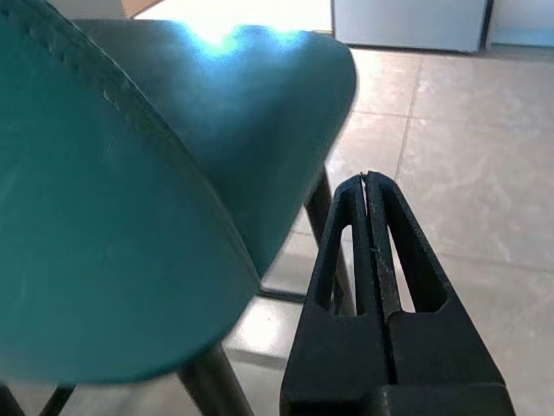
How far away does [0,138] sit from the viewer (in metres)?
0.121

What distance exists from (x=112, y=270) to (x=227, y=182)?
0.304 feet

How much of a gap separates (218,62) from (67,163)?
249 millimetres

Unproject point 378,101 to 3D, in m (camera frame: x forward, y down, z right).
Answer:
(1.462, -0.378, 0.360)

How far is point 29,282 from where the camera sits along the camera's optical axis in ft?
0.531

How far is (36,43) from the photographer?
0.114 meters

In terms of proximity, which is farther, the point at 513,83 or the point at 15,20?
the point at 513,83

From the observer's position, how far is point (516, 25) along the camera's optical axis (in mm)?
1571

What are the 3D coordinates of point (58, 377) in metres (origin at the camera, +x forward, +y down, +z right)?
(0.228, 0.085, -0.109)

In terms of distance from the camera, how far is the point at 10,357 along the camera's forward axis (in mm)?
203

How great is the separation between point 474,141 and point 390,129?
0.860ft

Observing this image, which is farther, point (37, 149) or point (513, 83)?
point (513, 83)

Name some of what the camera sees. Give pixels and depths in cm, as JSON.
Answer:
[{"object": "stool", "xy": [43, 193], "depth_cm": 13.8}]

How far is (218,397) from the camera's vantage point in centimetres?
34.4

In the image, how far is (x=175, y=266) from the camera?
0.195 metres

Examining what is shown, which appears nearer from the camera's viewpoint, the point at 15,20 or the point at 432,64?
the point at 15,20

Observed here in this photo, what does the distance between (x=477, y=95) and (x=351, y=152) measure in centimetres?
55.3

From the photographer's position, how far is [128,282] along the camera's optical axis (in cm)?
18.3
